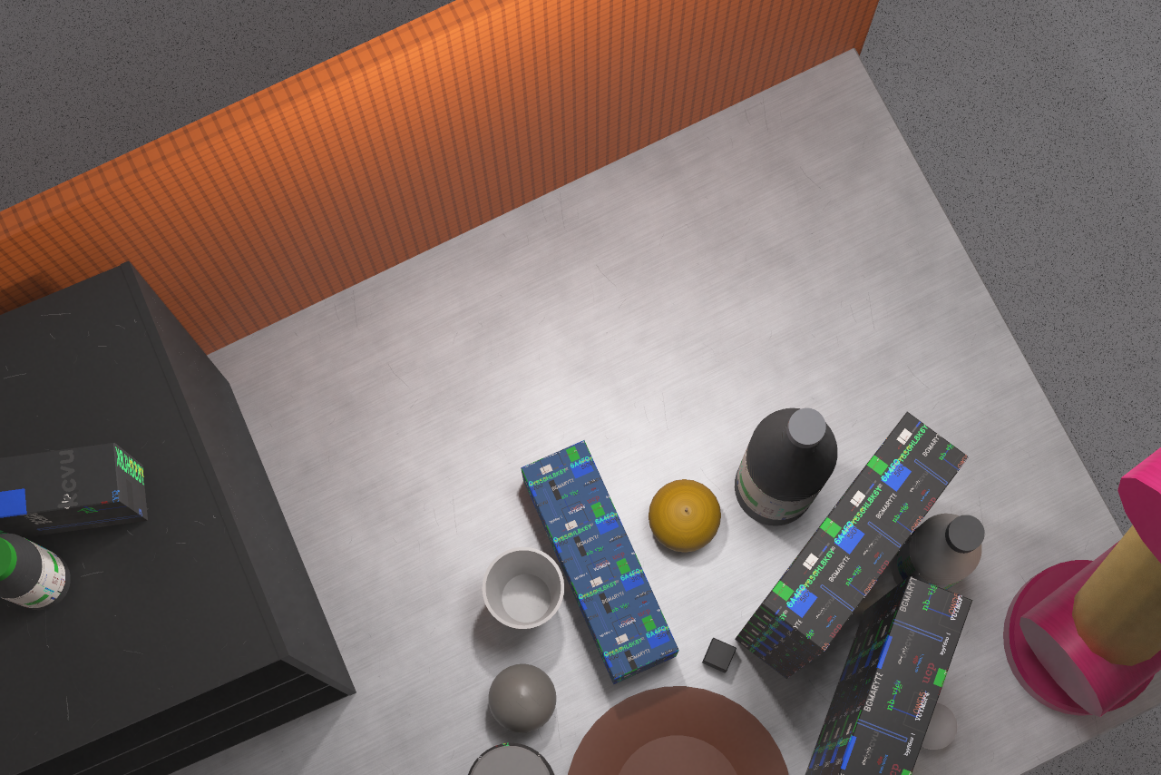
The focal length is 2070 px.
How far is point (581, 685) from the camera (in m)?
1.918
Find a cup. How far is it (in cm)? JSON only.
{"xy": [522, 587], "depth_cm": 193.3}
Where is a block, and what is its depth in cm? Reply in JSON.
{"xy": [719, 655], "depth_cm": 189.9}
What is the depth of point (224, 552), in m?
1.503
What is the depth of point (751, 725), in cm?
189.6
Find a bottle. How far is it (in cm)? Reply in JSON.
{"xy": [785, 465], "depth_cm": 173.2}
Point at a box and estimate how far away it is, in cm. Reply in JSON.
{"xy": [599, 562], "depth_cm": 186.6}
